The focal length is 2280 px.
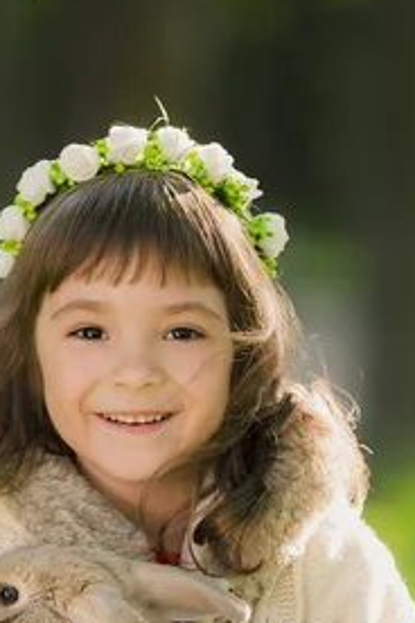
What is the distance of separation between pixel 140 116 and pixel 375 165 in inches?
66.3

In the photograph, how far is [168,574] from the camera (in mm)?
2698

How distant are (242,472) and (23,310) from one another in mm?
364

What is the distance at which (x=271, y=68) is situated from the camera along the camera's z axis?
37.6 metres

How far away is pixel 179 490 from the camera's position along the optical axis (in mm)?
3062

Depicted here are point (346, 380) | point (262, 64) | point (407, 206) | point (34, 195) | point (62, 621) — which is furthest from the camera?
point (262, 64)

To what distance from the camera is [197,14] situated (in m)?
12.5

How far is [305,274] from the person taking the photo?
29.0m

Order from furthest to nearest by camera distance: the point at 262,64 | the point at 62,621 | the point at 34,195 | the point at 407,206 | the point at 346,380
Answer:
the point at 262,64
the point at 346,380
the point at 407,206
the point at 34,195
the point at 62,621

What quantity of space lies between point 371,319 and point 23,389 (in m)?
9.66

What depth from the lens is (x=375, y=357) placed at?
1265 centimetres

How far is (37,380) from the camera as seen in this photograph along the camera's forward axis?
310 centimetres

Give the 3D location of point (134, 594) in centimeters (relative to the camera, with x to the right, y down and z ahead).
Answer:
(-9, 34, 270)

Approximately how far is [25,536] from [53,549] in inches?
7.8

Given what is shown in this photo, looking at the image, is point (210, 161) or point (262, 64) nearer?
point (210, 161)

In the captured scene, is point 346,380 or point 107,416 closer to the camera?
point 107,416

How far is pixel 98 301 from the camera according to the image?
2939 millimetres

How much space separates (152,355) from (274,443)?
0.24m

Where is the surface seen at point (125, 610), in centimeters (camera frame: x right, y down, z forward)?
(-9, 34, 257)

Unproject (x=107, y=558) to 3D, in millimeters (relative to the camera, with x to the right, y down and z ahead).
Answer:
(-121, 297, 2730)

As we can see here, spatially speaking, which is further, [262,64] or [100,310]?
[262,64]

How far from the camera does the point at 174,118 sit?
1168cm

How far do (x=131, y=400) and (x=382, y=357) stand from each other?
9.72 metres
